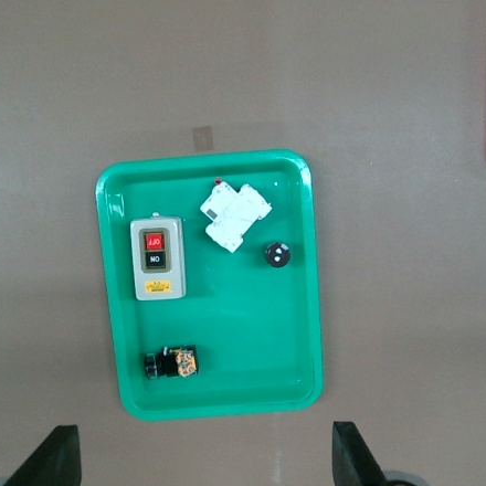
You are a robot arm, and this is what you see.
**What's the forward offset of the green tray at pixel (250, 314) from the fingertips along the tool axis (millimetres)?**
401 millimetres from the fingertips.

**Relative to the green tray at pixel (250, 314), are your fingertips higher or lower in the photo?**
The fingertips are lower in the photo.

